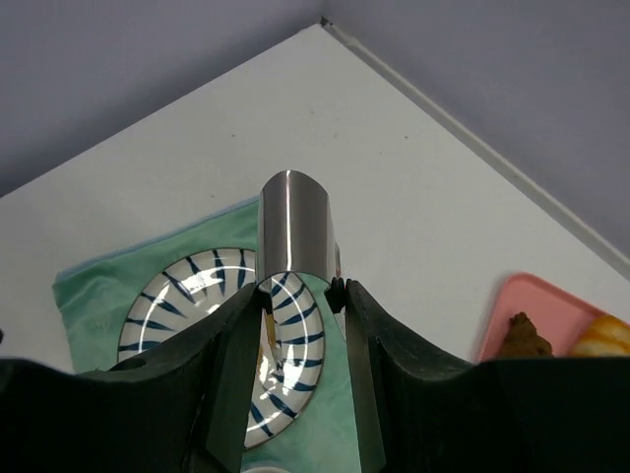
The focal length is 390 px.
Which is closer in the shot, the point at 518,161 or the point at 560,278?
the point at 560,278

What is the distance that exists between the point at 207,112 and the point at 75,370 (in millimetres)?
342

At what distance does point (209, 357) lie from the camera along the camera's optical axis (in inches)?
3.23

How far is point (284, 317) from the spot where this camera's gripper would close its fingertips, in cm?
26.9

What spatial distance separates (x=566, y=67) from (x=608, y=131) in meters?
0.09

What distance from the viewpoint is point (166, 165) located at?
0.48 metres

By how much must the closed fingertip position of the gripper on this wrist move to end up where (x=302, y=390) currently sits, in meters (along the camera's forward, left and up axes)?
(0.228, 0.009, -0.128)

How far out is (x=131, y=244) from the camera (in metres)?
0.43

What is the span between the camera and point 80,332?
38.2cm

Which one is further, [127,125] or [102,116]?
[127,125]

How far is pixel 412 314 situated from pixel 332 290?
0.32 metres

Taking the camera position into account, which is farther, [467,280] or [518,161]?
[518,161]

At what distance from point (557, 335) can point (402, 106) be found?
362mm

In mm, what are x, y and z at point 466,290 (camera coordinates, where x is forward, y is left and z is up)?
(455, -175, -60)

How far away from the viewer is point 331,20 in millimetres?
646

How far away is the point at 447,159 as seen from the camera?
1.760 feet

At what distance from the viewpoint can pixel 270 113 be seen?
53.3cm

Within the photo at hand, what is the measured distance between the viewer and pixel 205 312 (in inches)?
15.80

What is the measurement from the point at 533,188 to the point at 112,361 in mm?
557

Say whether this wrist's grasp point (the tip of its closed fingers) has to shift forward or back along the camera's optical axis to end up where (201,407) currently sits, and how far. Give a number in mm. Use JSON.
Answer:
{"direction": "back", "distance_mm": 76}

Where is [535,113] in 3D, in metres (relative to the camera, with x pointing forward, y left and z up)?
(0.490, -0.279, 0.159)

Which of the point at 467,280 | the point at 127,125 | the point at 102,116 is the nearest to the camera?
the point at 467,280

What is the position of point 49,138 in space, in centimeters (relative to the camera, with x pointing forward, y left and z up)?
(46.8, 32.5, 12.3)

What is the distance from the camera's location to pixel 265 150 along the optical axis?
50.5 cm

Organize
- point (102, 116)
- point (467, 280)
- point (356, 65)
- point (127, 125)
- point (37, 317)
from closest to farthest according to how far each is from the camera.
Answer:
1. point (37, 317)
2. point (467, 280)
3. point (102, 116)
4. point (127, 125)
5. point (356, 65)

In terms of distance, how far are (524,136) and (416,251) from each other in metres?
0.23

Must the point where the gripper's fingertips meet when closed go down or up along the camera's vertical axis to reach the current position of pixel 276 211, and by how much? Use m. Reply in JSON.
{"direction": "up", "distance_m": 0.029}
